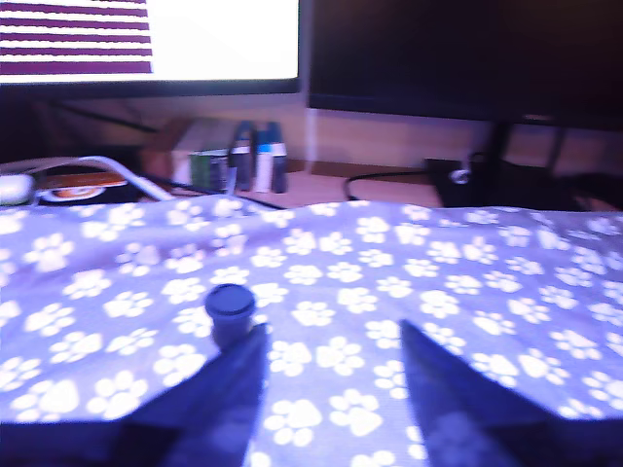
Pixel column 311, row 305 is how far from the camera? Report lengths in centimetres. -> About 36.4 cm.
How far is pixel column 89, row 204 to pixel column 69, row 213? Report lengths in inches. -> About 2.8 in.
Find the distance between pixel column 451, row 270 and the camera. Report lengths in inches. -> About 16.6 in.
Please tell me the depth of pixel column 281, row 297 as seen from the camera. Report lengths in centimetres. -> About 36.9 cm.
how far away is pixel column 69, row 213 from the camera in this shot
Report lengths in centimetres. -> About 38.6 cm.
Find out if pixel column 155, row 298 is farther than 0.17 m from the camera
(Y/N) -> Y.
